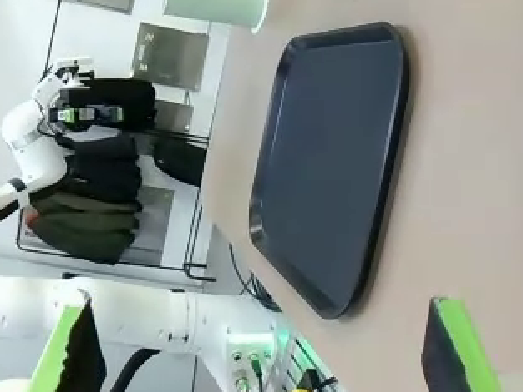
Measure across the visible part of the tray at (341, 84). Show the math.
True size ~ 26.5 cm
Opposite edges: (300, 292), (354, 27)
Size in the image = sqrt((354 - 300)**2 + (292 - 27)**2) = 270 px
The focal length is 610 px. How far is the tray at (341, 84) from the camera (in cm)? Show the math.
Distance = focal length * true size / size in the image = 610 * 26.5 / 270 = 59.9 cm
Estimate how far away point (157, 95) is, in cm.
439.2
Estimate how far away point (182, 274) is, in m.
4.547
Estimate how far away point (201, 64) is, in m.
4.443
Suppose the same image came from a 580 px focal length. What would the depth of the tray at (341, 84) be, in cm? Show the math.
Distance = focal length * true size / size in the image = 580 * 26.5 / 270 = 56.9 cm
